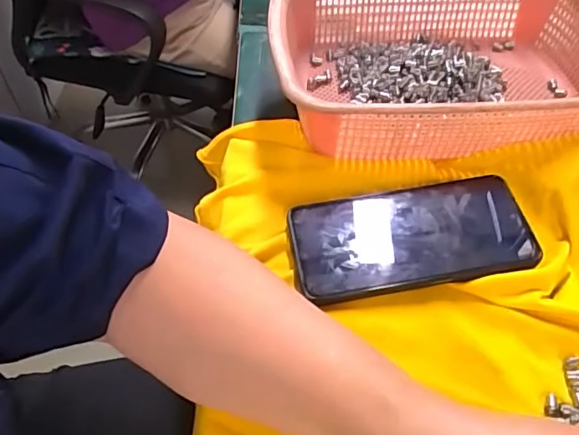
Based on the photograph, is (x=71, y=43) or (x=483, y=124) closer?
(x=483, y=124)

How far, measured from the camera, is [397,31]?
53.1cm

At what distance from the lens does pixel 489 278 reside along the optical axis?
1.103ft

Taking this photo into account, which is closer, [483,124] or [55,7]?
[483,124]

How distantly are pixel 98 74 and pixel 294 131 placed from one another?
0.828 metres

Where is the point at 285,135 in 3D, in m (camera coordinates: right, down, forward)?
(-0.003, -0.070, 0.436)

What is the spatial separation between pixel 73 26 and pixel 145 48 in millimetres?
191

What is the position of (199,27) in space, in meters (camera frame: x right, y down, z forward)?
(-0.182, -0.386, 1.044)

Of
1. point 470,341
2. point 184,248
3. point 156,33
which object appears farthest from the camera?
point 156,33

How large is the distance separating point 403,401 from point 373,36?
396 millimetres

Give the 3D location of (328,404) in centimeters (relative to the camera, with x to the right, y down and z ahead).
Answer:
(1.7, 8.3, 22.7)

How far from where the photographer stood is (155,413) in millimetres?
460

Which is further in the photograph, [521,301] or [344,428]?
[521,301]

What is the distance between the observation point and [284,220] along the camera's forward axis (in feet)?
1.247

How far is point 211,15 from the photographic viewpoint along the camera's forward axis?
106.2 cm

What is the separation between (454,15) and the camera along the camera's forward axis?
52.2cm

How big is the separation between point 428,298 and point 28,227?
0.792ft

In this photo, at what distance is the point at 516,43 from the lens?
529mm

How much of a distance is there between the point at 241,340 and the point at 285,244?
12.7 cm

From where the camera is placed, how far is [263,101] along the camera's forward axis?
0.480m

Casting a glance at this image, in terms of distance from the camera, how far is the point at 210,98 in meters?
1.085

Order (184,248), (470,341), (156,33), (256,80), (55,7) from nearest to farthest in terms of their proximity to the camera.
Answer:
(184,248) → (470,341) → (256,80) → (156,33) → (55,7)

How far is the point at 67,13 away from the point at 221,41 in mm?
340
